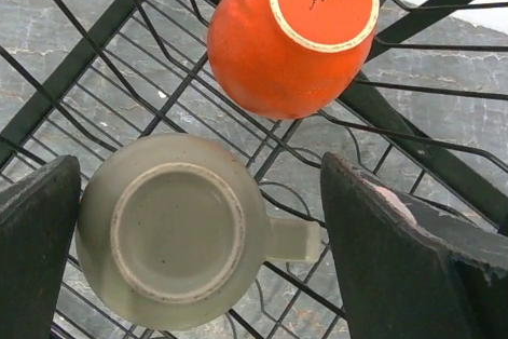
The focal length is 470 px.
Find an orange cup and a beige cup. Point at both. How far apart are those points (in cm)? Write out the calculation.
Orange cup: at (290, 31), depth ≈ 15.0 cm
Beige cup: at (179, 235), depth ≈ 13.8 cm
Difference across the image ≈ 7.1 cm
Depth difference = 15.0 − 13.8 = 1.2 cm
Total distance = √(difference across the image² + depth difference²) = √(7.1² + 1.2²) = 7.2 cm
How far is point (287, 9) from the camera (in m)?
0.15
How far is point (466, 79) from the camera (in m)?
0.44
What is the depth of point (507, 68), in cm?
44.4
